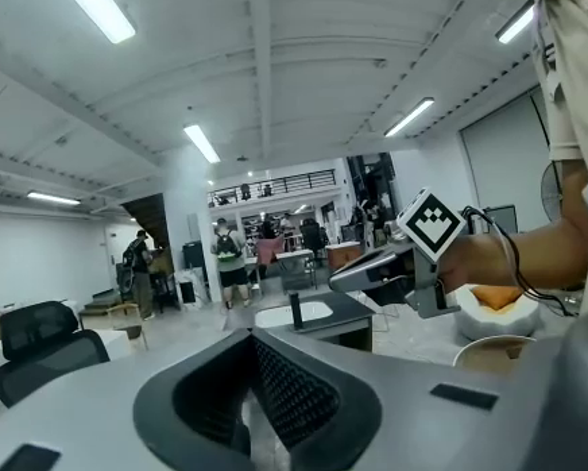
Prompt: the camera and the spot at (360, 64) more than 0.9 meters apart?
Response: Yes.

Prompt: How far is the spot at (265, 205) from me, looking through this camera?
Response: ~5.18 meters.

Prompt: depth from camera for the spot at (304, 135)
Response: ~3.65 meters.

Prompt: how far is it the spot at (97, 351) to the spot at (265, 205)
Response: ~4.78 meters.

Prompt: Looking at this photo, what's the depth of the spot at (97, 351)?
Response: ~0.59 meters.

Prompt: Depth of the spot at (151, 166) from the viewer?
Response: ~2.79 meters.

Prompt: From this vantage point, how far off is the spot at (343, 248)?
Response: ~4.24 meters.

